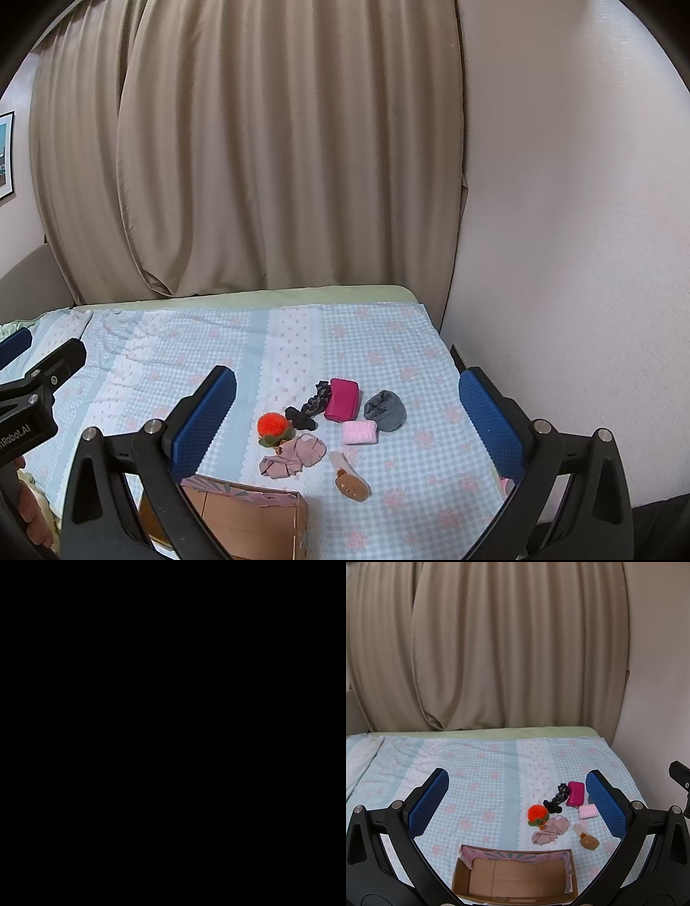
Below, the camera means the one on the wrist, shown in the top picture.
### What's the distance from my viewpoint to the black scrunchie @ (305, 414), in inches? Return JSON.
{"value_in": 21.6}

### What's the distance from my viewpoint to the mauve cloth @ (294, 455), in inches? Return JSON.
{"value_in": 18.3}

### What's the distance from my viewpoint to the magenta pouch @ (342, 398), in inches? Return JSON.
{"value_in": 21.8}

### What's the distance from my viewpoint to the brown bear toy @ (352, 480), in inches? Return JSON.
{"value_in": 15.8}

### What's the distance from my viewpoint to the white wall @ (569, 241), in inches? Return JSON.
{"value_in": 15.2}

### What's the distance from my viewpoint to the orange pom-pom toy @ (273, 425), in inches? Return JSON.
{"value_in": 19.6}

